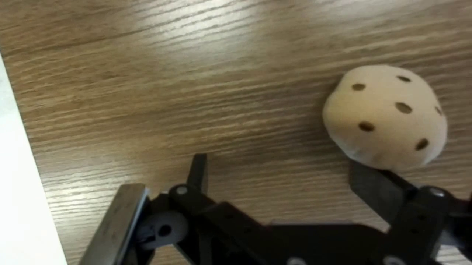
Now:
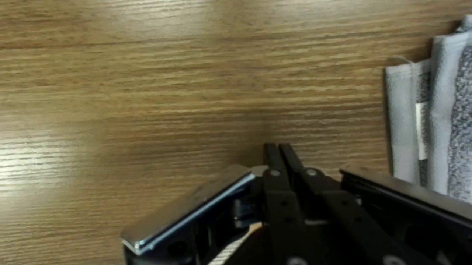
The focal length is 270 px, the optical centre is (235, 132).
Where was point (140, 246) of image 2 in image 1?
on the gripper
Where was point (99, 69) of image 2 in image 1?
[161, 53]
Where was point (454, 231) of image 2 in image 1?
on the gripper
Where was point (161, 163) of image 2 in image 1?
[231, 151]
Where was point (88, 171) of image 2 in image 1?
[155, 166]
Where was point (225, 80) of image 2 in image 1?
[297, 45]
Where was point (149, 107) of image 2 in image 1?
[214, 88]
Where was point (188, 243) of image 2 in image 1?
on the gripper
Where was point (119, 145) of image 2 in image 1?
[185, 135]
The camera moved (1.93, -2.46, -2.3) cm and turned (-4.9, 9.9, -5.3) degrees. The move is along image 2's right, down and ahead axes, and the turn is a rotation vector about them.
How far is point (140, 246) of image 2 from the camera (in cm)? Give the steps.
Match in image 1: it moves with the camera, so can't triangulate
Depth ≈ 8.2 cm
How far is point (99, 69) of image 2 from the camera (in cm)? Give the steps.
Match in image 1: (161, 53)
Lens distortion: small
With the camera's turn undone = (161, 53) rotated by (4.9, -9.9, 5.3) degrees = (114, 12)
Disparity in y = 12 − 69 = -57 px
Pixels from centre = 12 − 132 = -120 px
Depth = (focal length × move down − pixels from centre × move ahead) / disparity = (270 × (-2.46) − (-120) × (-2.3)) / (-57) = (-664.2 − 276) / (-57) = -940.2 / (-57) = 16.5 cm
